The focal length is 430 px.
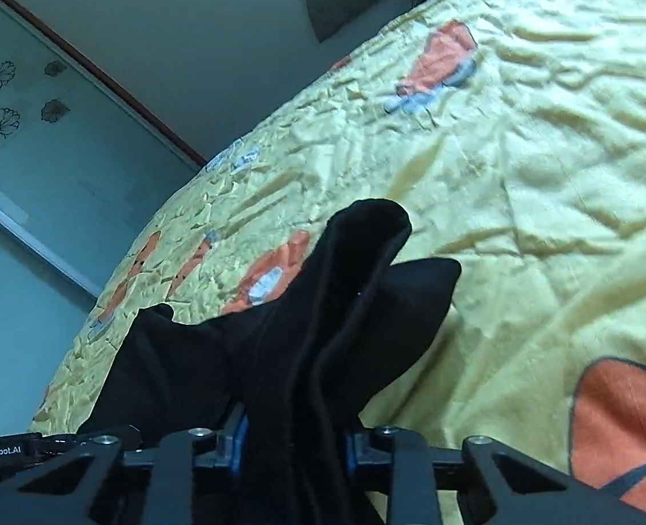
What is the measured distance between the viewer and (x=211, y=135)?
172.7 centimetres

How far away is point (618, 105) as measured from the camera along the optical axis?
165mm

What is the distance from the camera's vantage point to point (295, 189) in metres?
0.40

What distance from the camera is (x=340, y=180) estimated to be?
13.19 inches

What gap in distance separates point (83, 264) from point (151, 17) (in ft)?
3.19

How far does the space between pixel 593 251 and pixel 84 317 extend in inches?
54.90

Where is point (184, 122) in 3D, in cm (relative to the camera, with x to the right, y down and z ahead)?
(-57.9, -61.3, 169.4)

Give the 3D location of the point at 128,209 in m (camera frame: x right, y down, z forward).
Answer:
(-0.736, -0.217, 1.504)

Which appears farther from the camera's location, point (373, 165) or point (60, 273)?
point (60, 273)

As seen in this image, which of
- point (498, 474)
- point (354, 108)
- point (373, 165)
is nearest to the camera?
point (498, 474)

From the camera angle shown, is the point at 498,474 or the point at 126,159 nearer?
the point at 498,474

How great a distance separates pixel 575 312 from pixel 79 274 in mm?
1411

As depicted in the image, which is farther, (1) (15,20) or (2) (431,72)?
(1) (15,20)

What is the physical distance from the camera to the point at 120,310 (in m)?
0.61

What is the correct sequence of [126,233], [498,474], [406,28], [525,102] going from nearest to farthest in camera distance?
[498,474] → [525,102] → [406,28] → [126,233]

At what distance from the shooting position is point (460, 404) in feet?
0.45

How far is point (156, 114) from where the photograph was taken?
1670 mm

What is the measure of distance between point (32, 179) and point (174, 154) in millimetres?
689

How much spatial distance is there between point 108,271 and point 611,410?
58.75 inches

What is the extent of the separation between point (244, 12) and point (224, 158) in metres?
0.88

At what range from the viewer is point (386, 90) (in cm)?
40.4

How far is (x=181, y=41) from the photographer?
4.673 ft

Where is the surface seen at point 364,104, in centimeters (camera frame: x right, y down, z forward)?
(4.4, -16.3, 41.7)
